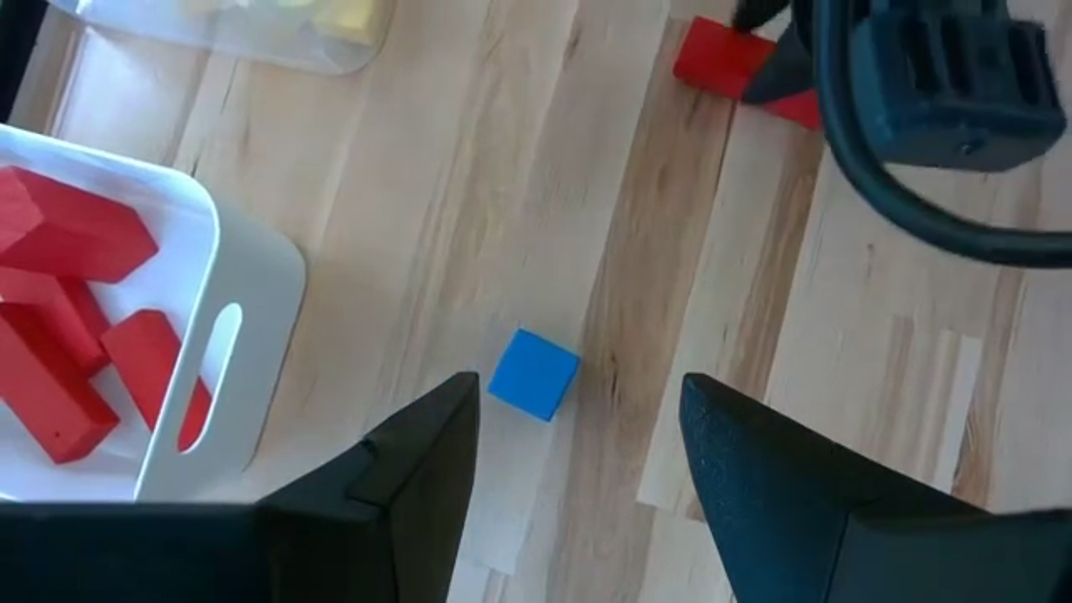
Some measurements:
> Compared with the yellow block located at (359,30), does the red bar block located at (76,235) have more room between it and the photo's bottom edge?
no
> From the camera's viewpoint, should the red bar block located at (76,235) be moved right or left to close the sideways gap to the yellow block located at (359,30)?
right
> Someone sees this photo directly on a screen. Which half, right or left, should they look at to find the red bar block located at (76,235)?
left
